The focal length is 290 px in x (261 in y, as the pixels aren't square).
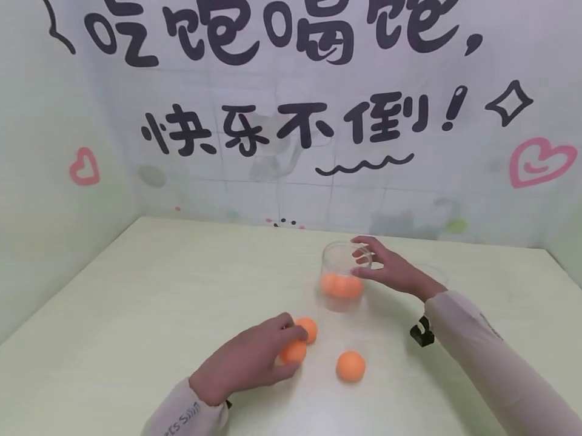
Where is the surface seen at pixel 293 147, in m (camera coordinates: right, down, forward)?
(0.005, -0.162, 0.598)

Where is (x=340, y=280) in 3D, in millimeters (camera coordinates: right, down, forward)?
(85, 119, 494)

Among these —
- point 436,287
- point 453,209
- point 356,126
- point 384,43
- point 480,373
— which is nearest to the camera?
point 480,373

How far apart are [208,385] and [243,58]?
1.756ft

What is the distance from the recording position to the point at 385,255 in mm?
464

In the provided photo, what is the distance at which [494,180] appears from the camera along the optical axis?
580 mm

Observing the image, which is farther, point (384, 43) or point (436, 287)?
point (384, 43)

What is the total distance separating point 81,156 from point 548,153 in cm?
87.4

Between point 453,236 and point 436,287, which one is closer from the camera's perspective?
point 436,287

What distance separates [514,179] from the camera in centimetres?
57.0

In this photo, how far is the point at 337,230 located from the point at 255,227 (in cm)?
20.8

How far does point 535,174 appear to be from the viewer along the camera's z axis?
55.4cm

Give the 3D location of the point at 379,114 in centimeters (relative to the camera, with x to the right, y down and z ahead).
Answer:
(16.6, -21.5, 53.2)

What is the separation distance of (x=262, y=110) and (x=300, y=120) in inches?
2.99

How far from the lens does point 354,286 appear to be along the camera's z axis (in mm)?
500

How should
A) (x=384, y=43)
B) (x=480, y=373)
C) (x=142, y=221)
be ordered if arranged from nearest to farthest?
(x=480, y=373) → (x=384, y=43) → (x=142, y=221)

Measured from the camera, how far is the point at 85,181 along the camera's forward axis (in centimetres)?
56.6

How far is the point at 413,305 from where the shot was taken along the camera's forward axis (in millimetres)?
533

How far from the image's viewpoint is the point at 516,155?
0.540 meters

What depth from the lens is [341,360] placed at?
1.350 ft

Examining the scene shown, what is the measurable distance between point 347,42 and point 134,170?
53.3cm

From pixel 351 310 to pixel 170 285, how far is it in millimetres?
334

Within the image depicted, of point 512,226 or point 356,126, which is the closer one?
point 356,126
